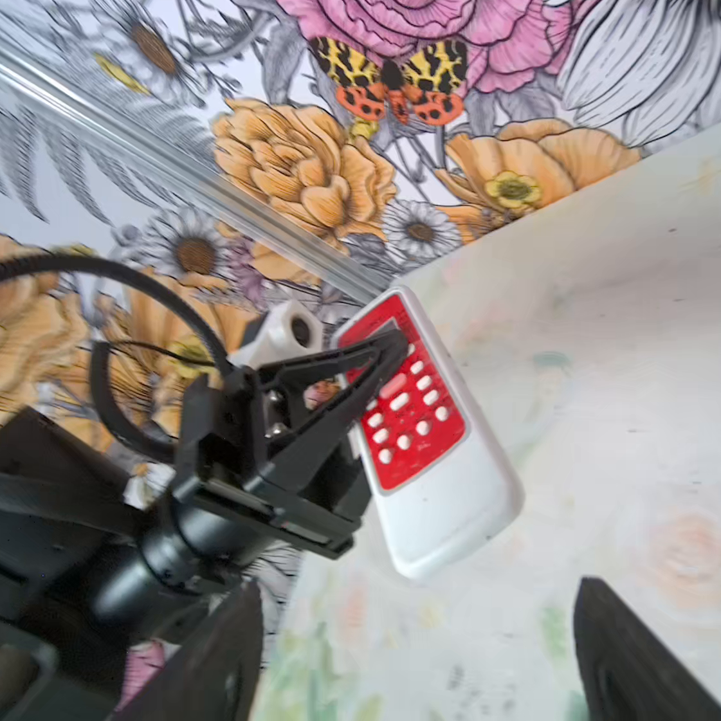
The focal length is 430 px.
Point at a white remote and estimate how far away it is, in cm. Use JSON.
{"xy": [445, 483], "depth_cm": 15.9}
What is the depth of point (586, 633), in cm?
8.4
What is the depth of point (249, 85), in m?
0.484
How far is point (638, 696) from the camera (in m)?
0.066
